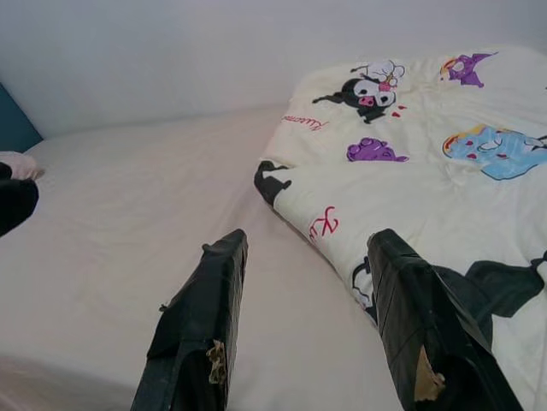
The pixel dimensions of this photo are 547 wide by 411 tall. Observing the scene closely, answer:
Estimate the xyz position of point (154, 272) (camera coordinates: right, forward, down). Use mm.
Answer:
(-223, 655, 131)

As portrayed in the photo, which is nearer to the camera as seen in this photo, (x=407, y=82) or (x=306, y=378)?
(x=306, y=378)

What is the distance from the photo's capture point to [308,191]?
1.825ft

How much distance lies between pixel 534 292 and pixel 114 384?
55.2 centimetres

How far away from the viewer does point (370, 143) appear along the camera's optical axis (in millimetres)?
699

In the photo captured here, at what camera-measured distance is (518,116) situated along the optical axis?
0.644 m

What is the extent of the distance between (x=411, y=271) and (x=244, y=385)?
0.427m

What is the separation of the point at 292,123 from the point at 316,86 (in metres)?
0.185

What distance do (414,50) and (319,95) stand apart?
26.4cm

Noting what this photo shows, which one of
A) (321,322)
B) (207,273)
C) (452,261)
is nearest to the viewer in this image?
(207,273)

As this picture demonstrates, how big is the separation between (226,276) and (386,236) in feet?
0.165

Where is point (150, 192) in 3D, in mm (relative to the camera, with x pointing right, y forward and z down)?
(-312, 889, -27)

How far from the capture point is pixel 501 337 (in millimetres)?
300

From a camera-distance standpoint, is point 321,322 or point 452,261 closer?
point 452,261

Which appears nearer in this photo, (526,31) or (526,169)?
(526,169)

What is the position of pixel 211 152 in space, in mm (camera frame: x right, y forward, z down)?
(-170, 962, -137)

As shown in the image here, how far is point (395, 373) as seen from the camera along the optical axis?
0.269 ft

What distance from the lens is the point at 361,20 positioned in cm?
88.7

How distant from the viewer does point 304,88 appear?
0.988 metres

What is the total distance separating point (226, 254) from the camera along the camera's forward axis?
0.084 metres

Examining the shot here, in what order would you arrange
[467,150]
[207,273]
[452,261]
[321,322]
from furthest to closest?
[467,150]
[321,322]
[452,261]
[207,273]

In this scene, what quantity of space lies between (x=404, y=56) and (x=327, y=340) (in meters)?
0.772

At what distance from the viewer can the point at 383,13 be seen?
86.2 cm
